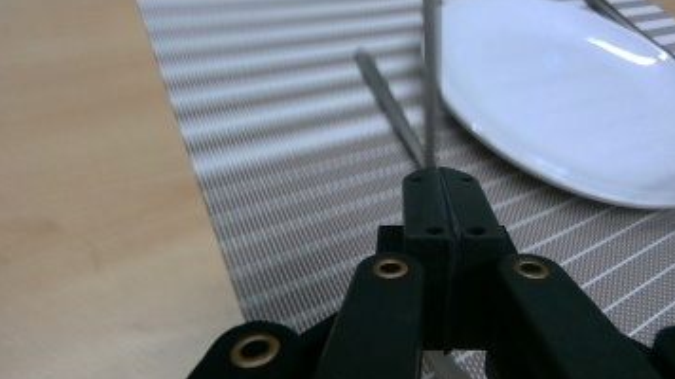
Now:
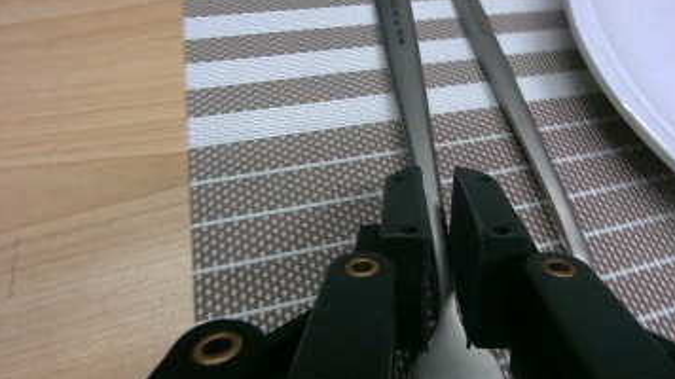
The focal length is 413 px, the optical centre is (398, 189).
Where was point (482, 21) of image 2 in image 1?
[378, 76]
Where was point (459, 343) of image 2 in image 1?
hidden
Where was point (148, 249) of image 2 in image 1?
[187, 243]
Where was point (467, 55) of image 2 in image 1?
[369, 97]
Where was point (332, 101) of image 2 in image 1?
[284, 135]
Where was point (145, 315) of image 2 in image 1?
[197, 280]
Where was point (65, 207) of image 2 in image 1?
[121, 226]
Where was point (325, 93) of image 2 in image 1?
[277, 130]
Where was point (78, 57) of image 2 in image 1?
[96, 130]
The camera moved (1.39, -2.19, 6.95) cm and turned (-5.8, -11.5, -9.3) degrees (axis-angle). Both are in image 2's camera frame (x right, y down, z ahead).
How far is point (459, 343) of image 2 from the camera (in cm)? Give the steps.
Same point in image 1: hidden, so can't triangulate
Depth ~ 8.6 cm
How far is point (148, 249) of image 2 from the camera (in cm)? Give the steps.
Same point in image 1: (187, 243)
Lens distortion: small
Without the rotation = (187, 243) rotated by (5.8, 11.5, 9.3) degrees = (281, 173)
Disparity in x = 281 - 148 = 133 px
Pixels from centre = 281 - 398 = -117 px
Depth = (focal length * move right - pixels from centre * move ahead) / disparity = (413 * 1.39 - (-117) * 6.95) / 133 = (574.07 - (-813.15)) / 133 = 1387.22 / 133 = 10.4 cm
